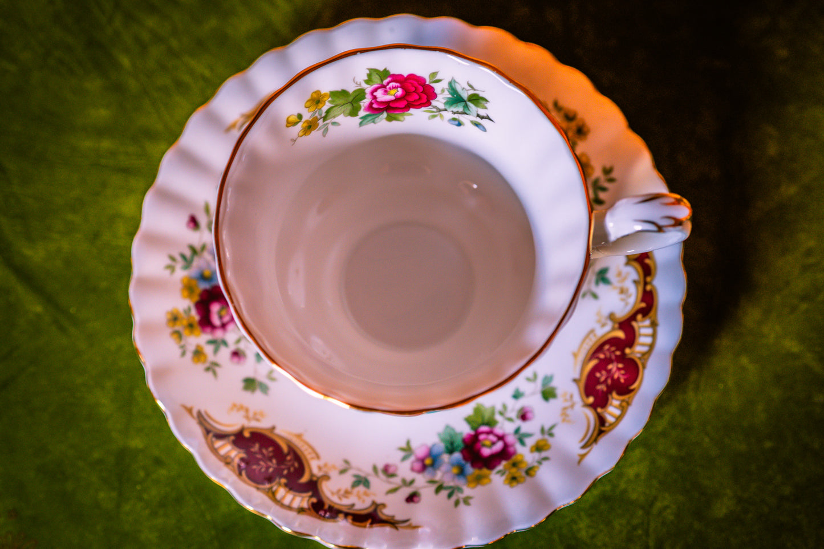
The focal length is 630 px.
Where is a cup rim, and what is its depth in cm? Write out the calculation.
Location: (238, 310)
Endpoints: (215, 244), (591, 218)
Size in the image = sqrt((591 - 215)^2 + (244 - 218)^2) = 377 px
Physical size ≈ 8.2 cm
Depth = focal length * physical size / size in the image = 630 * 8.2 / 377 = 13.7 cm
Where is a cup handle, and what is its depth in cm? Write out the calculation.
Location: (640, 224)
Endpoints: (592, 238), (691, 210)
Size in the image = sqrt((691 - 592)^2 + (238 - 210)^2) = 103 px
Physical size ≈ 2.2 cm
Depth = focal length * physical size / size in the image = 630 * 2.2 / 103 = 13.5 cm
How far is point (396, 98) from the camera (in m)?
0.152
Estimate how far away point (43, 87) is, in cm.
19.5
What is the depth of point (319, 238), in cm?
17.8
